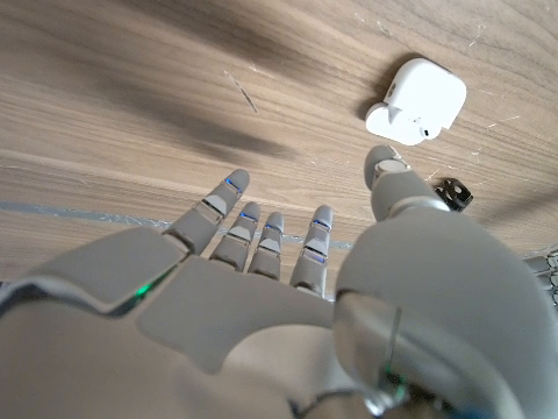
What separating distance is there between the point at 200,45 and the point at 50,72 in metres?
0.097

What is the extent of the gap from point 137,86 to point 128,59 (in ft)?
0.056

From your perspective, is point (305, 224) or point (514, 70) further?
point (305, 224)

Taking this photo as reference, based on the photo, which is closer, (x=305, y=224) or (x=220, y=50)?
(x=220, y=50)

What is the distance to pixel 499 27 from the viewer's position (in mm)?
164

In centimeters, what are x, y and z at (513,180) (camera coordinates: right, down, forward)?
(28.0, -3.1, 30.6)

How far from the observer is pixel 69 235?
324 millimetres

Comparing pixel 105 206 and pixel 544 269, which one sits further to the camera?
pixel 544 269

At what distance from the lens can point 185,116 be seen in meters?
0.200

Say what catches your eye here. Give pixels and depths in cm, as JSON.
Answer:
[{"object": "lid", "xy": [383, 120], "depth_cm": 19.4}]

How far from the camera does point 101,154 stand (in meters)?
0.222

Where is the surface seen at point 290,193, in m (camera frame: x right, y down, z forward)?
(0.013, -0.016, 0.291)

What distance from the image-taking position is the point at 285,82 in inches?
7.20

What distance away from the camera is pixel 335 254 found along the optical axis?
0.442 meters

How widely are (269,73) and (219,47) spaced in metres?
0.035

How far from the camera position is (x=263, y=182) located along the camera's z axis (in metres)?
0.270

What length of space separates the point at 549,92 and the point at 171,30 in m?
0.284

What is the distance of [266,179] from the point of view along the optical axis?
10.51 inches
